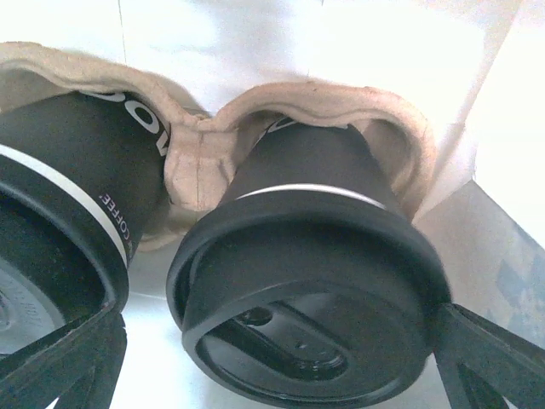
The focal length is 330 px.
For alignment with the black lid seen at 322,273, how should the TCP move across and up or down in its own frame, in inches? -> Right: 0.4 in / up: 0.8 in.
